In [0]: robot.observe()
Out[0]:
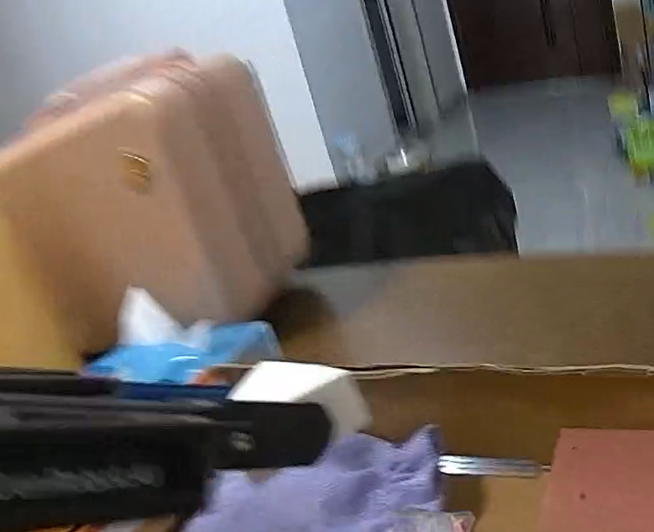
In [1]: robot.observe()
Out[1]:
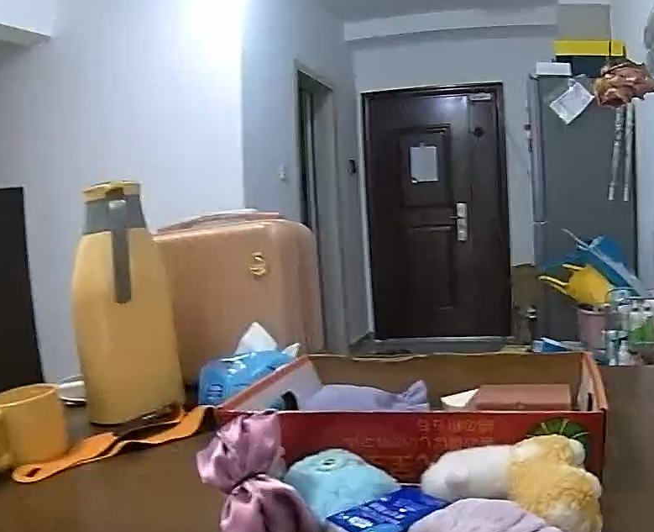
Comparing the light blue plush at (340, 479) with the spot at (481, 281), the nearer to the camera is the light blue plush at (340, 479).
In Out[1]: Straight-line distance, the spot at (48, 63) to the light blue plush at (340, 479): 3.9 m.
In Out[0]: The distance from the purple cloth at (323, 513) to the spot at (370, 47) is 3.3 m.
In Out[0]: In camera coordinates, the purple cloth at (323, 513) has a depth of 0.3 m.
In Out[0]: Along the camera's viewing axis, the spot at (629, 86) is 3.8 m out.
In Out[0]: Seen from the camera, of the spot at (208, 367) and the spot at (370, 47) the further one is the spot at (370, 47).
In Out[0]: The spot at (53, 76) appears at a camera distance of 3.2 m.
